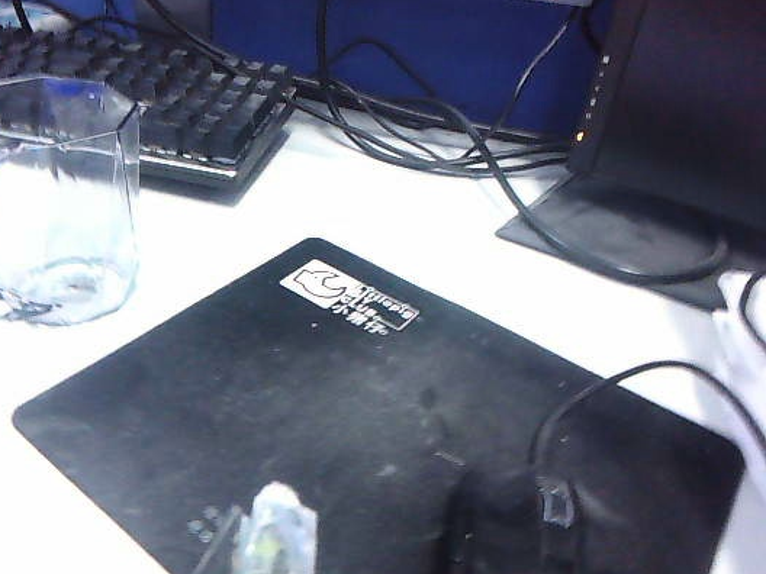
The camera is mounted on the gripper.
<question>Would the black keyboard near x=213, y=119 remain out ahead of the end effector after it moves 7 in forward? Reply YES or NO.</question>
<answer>YES</answer>
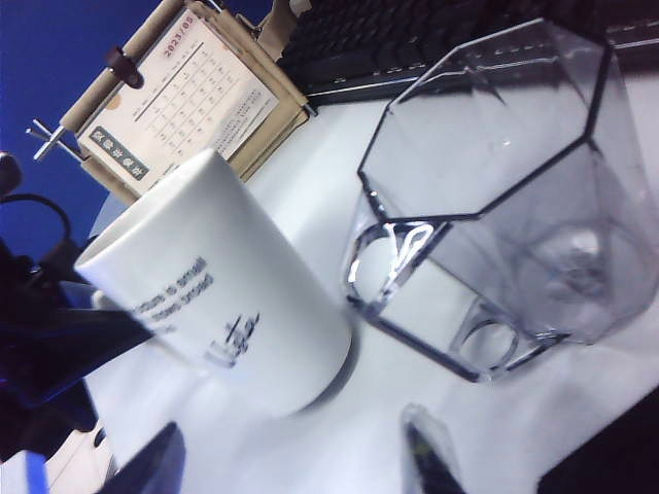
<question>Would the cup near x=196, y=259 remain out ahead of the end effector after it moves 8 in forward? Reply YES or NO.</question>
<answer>NO</answer>
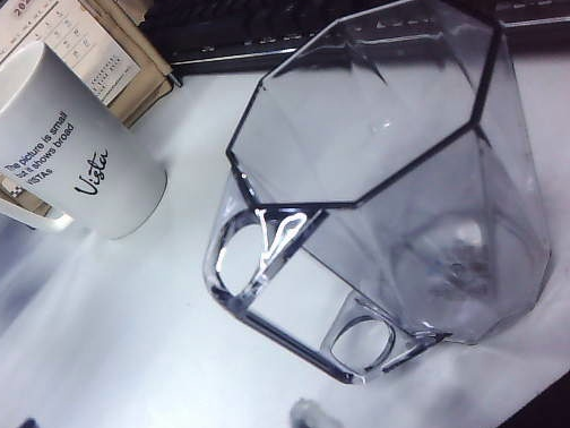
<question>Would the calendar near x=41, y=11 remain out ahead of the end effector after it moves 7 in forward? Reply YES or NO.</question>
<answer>YES</answer>
